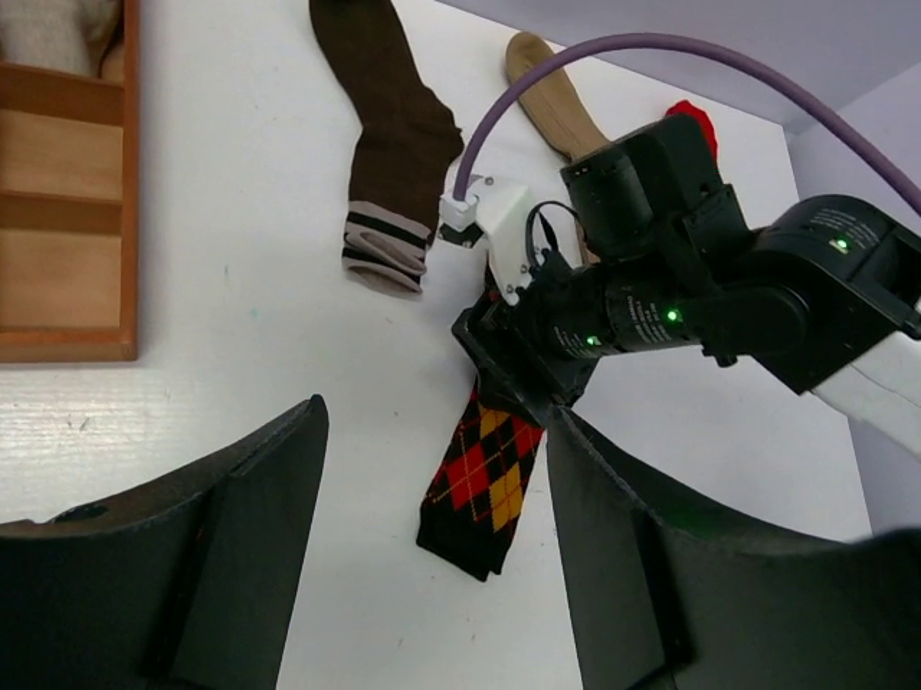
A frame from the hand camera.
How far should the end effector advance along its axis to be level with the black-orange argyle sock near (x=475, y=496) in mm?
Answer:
113 mm.
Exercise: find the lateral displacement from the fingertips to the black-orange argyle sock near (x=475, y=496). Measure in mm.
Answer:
18 mm to the right.
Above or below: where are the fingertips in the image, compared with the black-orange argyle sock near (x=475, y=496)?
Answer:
Above.
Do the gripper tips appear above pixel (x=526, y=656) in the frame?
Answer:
Yes.
